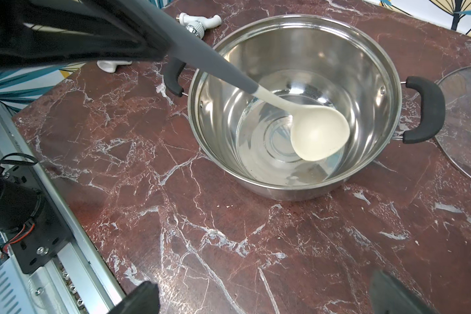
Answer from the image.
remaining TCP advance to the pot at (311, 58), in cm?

32.3 centimeters

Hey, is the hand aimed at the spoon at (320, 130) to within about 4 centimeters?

nope

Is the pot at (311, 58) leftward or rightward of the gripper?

right

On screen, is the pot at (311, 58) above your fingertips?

yep

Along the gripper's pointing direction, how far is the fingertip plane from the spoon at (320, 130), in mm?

221 millimeters

